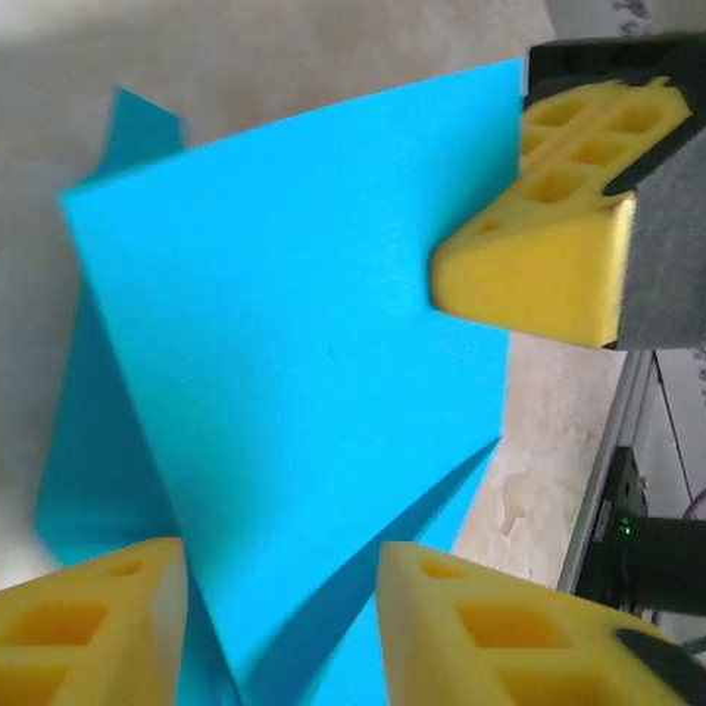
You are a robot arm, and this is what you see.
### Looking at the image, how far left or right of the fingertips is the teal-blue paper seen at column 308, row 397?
right 0.2 inches

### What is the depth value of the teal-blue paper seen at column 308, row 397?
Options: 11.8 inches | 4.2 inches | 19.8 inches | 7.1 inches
4.2 inches

